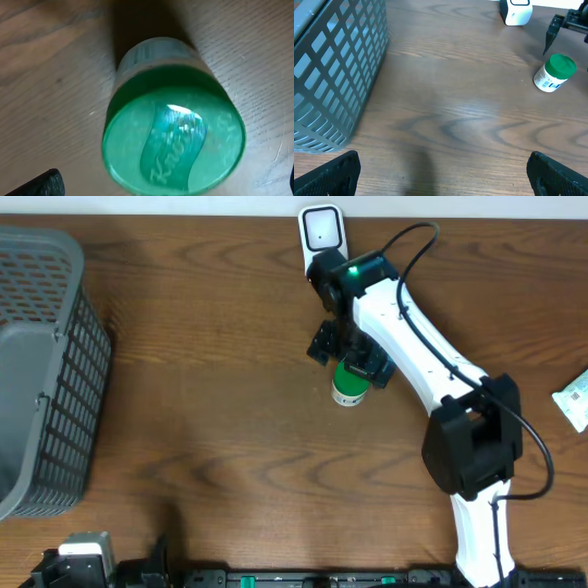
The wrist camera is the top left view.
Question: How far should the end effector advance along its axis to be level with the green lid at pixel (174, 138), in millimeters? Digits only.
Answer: 11

